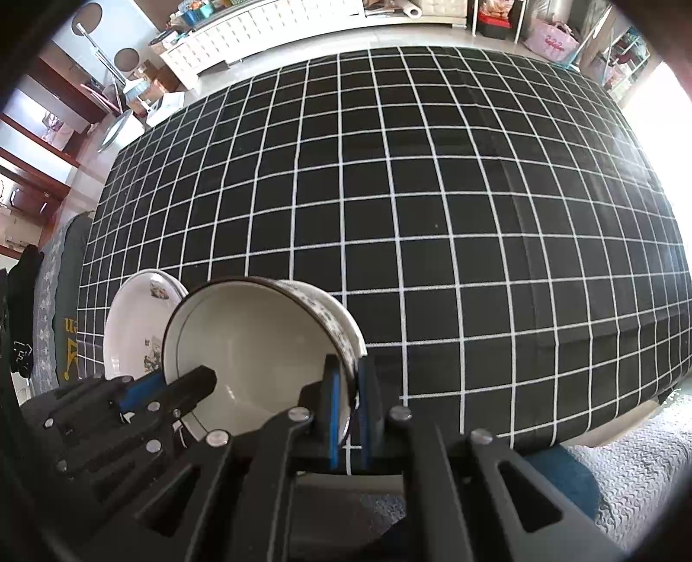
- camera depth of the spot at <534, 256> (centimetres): 19.9
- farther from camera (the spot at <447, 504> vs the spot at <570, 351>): spot at <570, 351>
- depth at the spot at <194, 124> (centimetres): 32.0
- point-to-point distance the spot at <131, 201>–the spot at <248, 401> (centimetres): 41.9
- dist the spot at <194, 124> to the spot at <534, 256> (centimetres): 50.9
